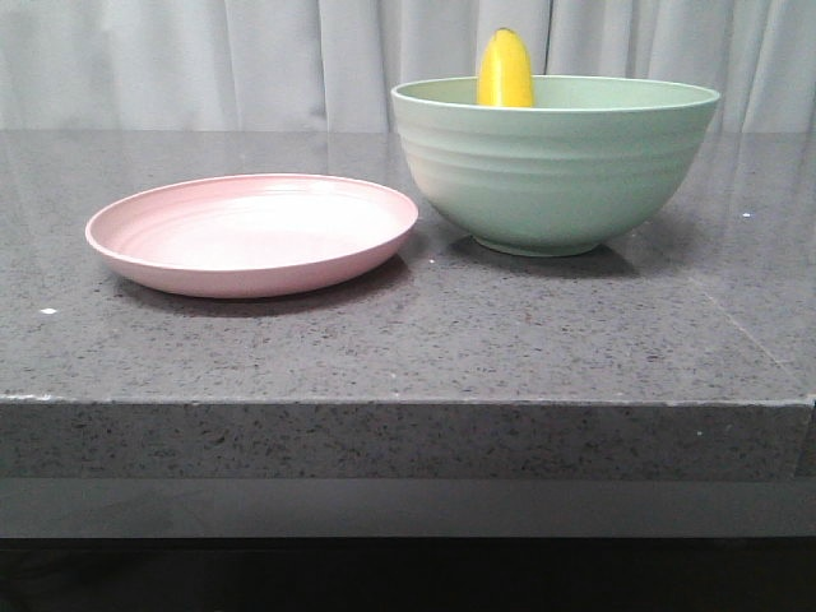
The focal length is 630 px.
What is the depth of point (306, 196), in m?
0.480
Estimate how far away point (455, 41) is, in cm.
81.2
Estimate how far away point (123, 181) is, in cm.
87.1
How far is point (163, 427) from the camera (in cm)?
25.7
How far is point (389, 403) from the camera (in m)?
0.252
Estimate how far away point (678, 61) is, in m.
0.792
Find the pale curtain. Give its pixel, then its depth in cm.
(66, 65), 80.5 cm
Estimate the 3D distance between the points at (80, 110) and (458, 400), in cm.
79.1
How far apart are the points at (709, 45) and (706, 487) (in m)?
0.700
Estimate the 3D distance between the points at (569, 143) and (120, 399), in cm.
23.9
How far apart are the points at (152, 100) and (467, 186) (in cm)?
64.0
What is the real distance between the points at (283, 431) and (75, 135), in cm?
75.9
